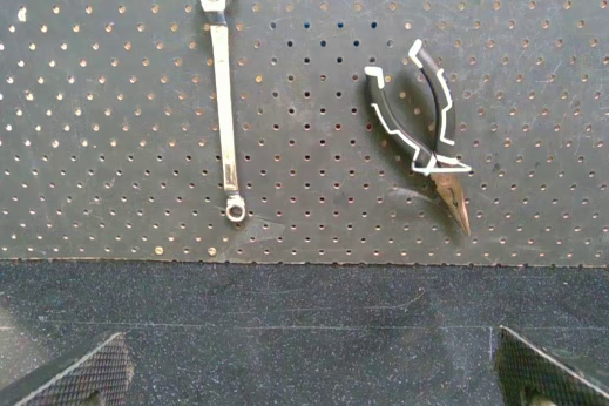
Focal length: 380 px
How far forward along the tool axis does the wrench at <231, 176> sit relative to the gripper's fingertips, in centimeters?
Around 23.8 centimeters forward.
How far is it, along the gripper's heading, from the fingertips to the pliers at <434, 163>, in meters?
Around 0.224 meters forward.
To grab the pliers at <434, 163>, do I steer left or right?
Should be right.
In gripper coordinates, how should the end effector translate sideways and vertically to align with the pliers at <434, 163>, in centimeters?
Go 9.0 centimeters to the right and 2.6 centimeters down.
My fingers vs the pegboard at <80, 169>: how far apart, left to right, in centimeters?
About 21.7 centimeters to the left, I think.
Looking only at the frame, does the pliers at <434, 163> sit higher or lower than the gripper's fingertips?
The pliers at <434, 163> is higher in the frame.
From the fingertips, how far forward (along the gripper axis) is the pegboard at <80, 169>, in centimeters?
The pegboard at <80, 169> is 23.8 centimeters ahead.
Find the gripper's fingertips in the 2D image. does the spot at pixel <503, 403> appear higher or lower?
In the 2D image, the spot at pixel <503, 403> appears lower than the gripper's fingertips.
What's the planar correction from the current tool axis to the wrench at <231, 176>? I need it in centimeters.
To center the wrench at <231, 176> on the tool axis, the gripper moves 7.8 centimeters to the left and 4.7 centimeters down.
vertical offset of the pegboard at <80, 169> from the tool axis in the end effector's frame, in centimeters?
Go 4.4 centimeters down.
